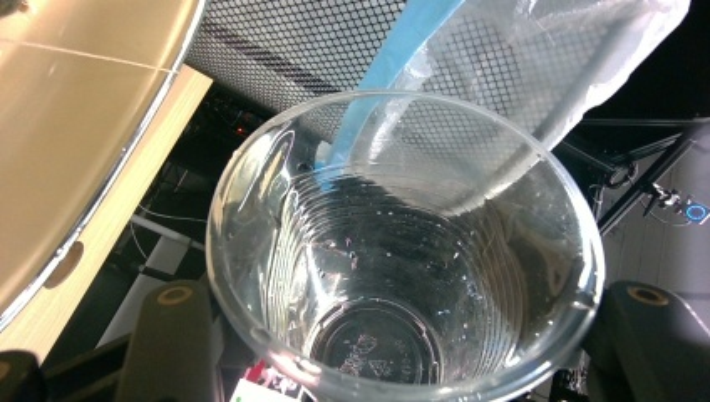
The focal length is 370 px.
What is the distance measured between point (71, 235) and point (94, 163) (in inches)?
0.80

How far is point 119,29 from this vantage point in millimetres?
100

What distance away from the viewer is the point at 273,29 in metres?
0.177

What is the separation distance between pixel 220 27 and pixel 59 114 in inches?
4.29

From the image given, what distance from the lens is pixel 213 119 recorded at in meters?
2.027

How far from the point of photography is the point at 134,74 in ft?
0.340

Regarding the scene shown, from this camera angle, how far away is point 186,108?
1.610 ft

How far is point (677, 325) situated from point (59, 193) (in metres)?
0.138

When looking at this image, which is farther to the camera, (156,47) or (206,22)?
(206,22)

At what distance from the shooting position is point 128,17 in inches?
3.92

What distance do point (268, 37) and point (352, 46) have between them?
43mm

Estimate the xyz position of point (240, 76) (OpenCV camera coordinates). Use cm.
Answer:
(-6.6, -7.2, 21.0)

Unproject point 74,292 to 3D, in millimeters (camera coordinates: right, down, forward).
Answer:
(-328, 108, 424)

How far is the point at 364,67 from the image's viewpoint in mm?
178

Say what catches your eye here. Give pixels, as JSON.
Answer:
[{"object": "cup", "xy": [402, 252]}]

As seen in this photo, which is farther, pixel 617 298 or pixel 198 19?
pixel 198 19

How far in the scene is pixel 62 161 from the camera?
0.314ft

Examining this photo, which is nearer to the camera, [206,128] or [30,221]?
[30,221]
